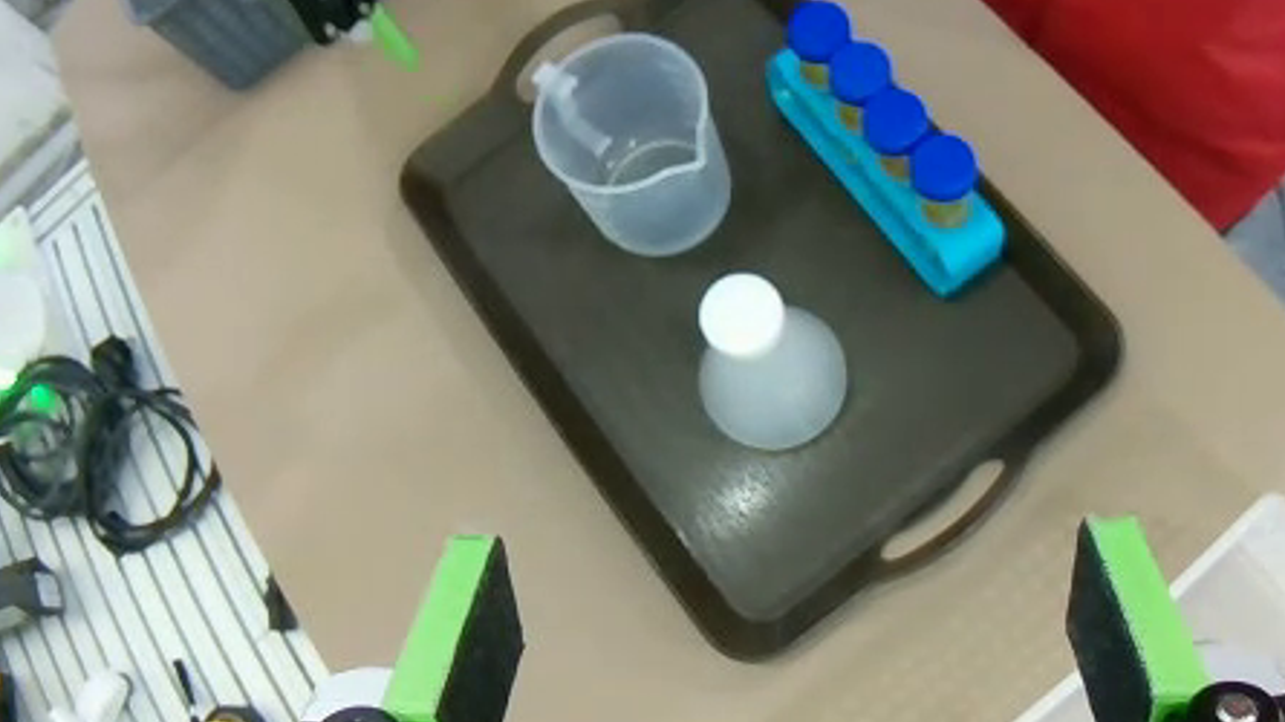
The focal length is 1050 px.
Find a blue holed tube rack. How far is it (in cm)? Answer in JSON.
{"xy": [913, 177], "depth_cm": 51.9}
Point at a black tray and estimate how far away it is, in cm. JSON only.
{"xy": [760, 538], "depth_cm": 57.5}
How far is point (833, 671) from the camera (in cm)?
54.8
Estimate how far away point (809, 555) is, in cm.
56.9
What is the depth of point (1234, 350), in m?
0.58
